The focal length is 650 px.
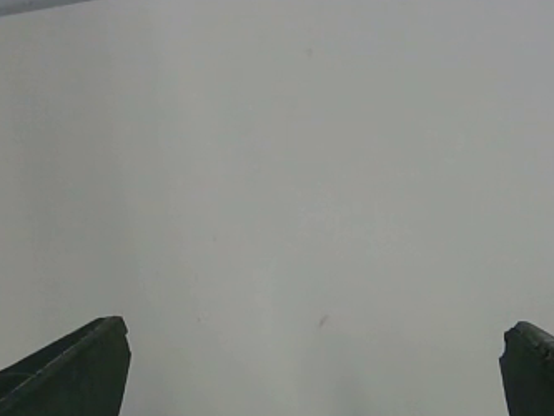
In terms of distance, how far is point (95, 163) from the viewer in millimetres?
431

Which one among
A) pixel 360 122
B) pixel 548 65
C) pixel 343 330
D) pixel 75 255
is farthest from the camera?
pixel 548 65

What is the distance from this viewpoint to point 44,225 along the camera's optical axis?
0.403 metres

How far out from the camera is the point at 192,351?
351mm

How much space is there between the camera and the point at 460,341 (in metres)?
0.351

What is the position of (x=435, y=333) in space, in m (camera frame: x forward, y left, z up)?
(0.355, -0.088, -0.070)

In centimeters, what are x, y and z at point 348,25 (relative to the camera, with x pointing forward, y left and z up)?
(50.6, -5.5, 13.9)

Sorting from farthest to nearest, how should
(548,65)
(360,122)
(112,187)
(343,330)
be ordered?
(548,65) > (360,122) > (112,187) > (343,330)

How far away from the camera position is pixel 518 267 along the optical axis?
379mm

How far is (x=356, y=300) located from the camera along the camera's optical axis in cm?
36.8

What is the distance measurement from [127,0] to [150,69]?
7.9cm

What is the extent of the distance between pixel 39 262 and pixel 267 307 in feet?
0.453

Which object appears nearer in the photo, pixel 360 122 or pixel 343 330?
pixel 343 330

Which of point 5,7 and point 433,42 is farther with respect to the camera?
point 5,7

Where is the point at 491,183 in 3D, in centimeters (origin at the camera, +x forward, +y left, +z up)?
(41.5, -13.9, 1.5)

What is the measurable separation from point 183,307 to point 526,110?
0.895 ft

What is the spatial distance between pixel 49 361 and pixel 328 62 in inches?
15.78

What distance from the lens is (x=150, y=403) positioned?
0.335 metres

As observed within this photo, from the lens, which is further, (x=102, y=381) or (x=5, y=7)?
(x=5, y=7)

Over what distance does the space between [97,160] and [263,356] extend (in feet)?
0.580

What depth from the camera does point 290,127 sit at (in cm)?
44.7

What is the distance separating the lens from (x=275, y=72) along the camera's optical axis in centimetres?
47.8

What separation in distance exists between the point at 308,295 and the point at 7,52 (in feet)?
0.976
